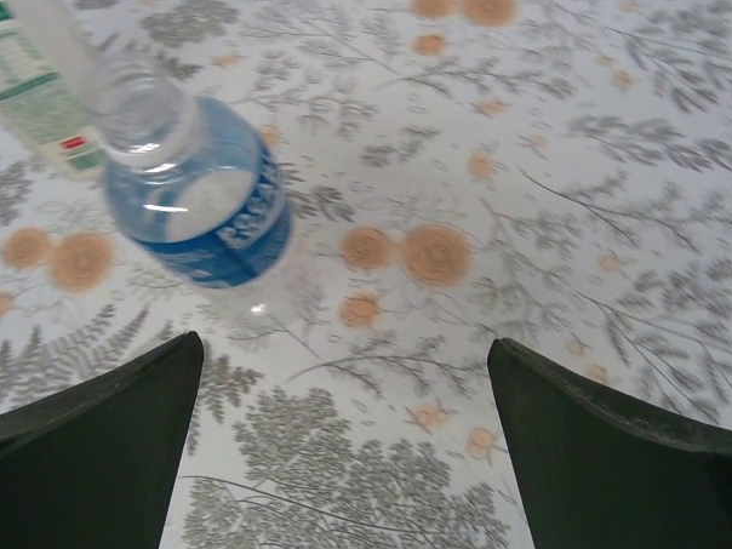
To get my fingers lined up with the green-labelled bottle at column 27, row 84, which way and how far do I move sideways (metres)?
0.162 metres left
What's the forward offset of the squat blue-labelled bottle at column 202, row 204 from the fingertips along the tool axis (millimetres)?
approximately 40 millimetres
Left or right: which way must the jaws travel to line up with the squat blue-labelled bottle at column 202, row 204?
left
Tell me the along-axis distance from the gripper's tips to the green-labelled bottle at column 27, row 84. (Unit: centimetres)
approximately 14.9 centimetres
